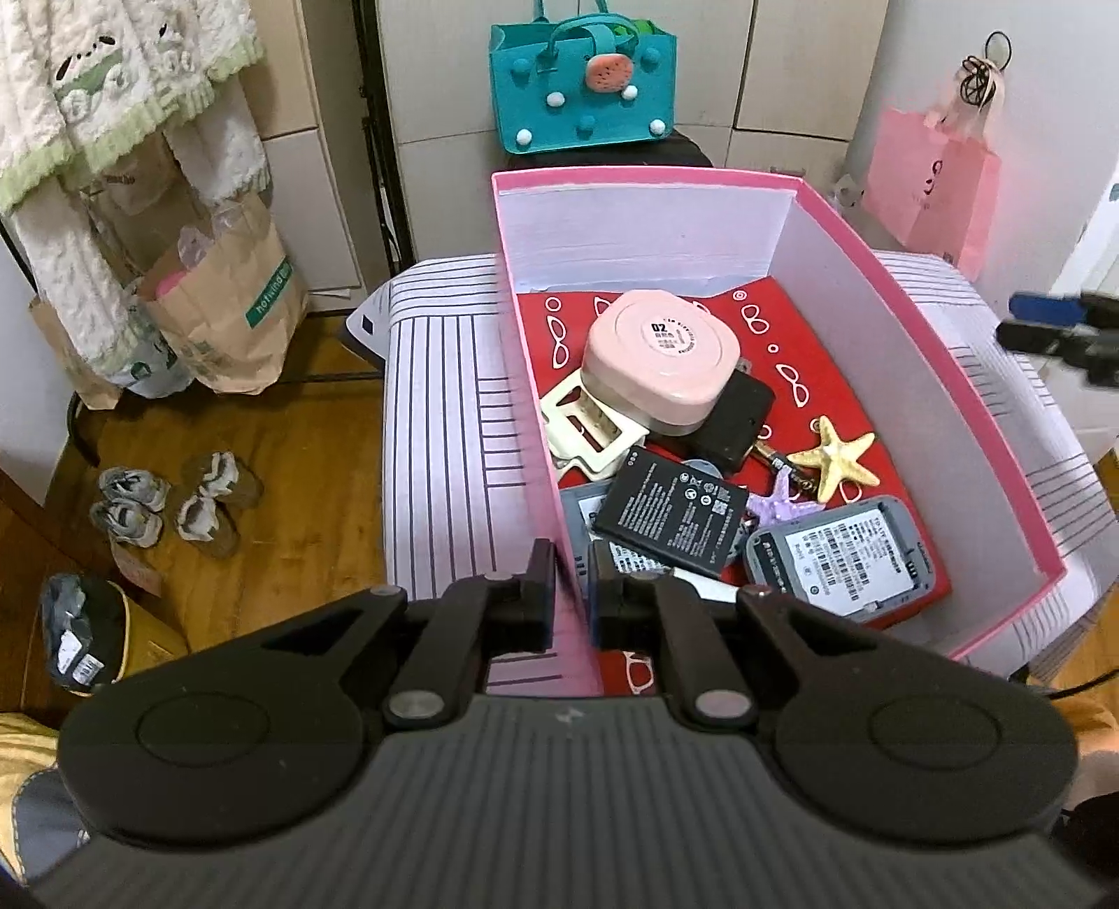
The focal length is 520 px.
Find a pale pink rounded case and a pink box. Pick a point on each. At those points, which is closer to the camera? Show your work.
Pale pink rounded case: at (661, 361), depth: about 24.8 cm
Pink box: at (980, 413), depth: about 18.8 cm
Depths: 18.8 < 24.8
Answer: pink box
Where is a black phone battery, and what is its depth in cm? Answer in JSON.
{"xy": [668, 511], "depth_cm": 23.8}
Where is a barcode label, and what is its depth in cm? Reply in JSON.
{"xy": [843, 556], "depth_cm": 21.9}
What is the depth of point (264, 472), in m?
1.037
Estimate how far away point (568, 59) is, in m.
0.647
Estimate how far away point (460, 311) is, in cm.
35.2
